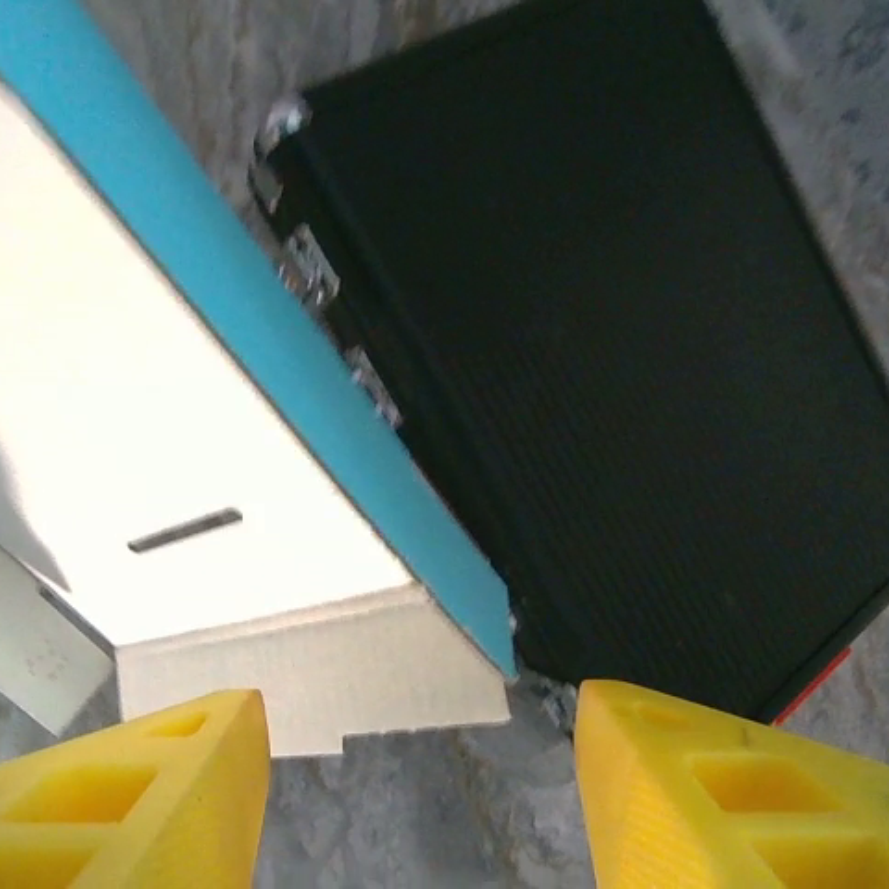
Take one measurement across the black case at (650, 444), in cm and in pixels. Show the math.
True span ≈ 29.5 cm
Edge pixels: (446, 35), (786, 716)
Apparent span = √((786 - 446)² + (716 - 35)²) = 761 px
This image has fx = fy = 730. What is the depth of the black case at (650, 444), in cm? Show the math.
Distance from the camera = focal length · true span / apparent span = 730 · 29.5 / 761 = 28.3 cm
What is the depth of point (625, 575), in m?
0.267
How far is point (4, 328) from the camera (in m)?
0.131
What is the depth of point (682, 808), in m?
0.061
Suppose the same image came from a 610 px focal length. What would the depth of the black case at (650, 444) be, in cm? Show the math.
Distance from the camera = focal length · true span / apparent span = 610 · 29.5 / 761 = 23.6 cm
